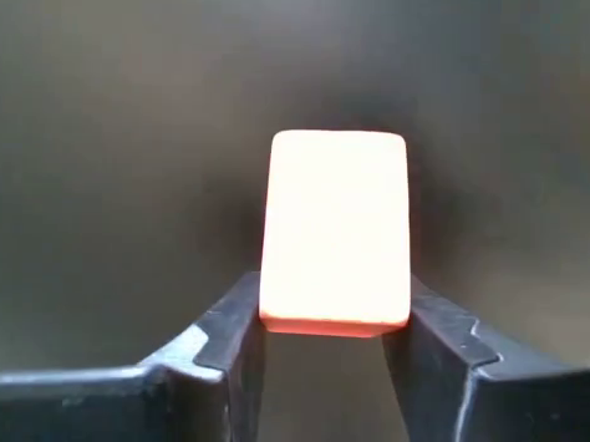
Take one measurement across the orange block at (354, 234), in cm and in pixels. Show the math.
Real size ≈ 3.0 cm
Edge pixels: (265, 234), (407, 234)
Size in pixels = 407 − 265 = 142 px
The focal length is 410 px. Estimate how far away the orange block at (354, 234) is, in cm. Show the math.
Distance from the camera = focal length × real size ÷ size in pixels = 410 × 3.0 ÷ 142 = 8.7 cm
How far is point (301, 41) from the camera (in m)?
0.114
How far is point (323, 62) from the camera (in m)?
0.115
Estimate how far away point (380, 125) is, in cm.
11.7
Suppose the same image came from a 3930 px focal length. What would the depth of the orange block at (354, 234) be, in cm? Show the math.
Distance from the camera = focal length × real size ÷ size in pixels = 3930 × 3.0 ÷ 142 = 83.0 cm
